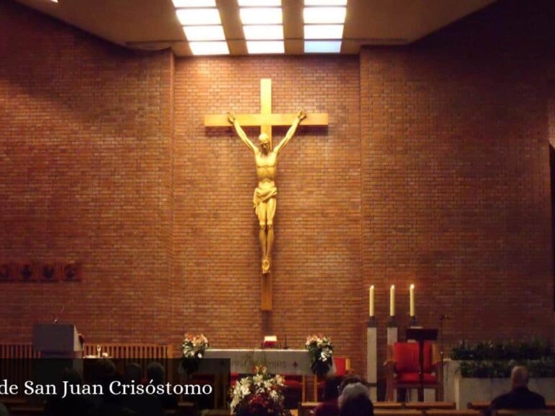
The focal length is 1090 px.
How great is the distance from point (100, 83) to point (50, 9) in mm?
1275

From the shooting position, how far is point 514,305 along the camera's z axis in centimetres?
1545

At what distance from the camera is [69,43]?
16046 mm

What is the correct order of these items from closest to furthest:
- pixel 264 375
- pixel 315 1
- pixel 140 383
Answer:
pixel 140 383 → pixel 264 375 → pixel 315 1

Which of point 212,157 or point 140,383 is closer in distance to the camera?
point 140,383

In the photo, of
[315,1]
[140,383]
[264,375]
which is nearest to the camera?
[140,383]

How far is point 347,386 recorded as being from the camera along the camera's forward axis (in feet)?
25.3

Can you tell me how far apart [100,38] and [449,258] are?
605 centimetres

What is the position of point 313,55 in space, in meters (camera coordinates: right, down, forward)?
(0.55, -2.32, 16.48)

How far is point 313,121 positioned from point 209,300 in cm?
308

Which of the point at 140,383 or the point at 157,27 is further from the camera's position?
the point at 157,27

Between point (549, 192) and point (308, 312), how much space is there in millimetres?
3887

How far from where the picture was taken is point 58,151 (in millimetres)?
15894

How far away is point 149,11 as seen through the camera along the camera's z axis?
14723 millimetres

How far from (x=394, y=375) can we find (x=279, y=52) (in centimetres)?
519

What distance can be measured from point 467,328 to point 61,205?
20.1 feet

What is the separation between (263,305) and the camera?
15960mm

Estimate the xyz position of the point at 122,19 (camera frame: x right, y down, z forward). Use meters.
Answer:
(-2.14, -2.60, 14.96)

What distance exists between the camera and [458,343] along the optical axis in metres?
15.3

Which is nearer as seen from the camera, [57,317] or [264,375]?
[264,375]

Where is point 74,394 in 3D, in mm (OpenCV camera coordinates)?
(-1223, 1124, 6506)

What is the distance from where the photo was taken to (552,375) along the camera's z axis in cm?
1344

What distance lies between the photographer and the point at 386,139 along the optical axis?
1577cm
